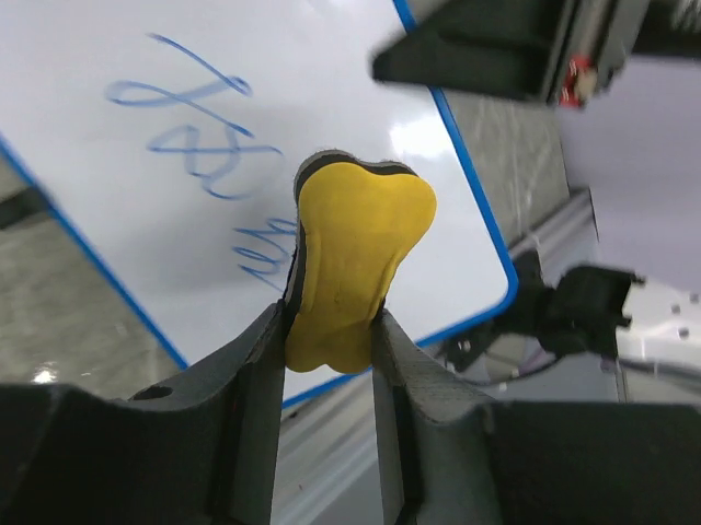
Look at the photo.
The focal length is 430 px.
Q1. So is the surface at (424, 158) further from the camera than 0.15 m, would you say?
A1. Yes.

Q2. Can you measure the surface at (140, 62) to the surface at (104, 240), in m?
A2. I'd say 0.099 m.

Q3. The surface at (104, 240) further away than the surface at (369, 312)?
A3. Yes.

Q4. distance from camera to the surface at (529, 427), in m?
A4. It's about 0.033 m away.

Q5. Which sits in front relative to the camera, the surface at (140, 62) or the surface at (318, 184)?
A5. The surface at (318, 184) is in front.

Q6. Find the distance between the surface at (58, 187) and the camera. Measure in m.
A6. Close to 0.230 m.

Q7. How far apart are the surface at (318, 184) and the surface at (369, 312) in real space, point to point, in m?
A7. Approximately 0.042 m.

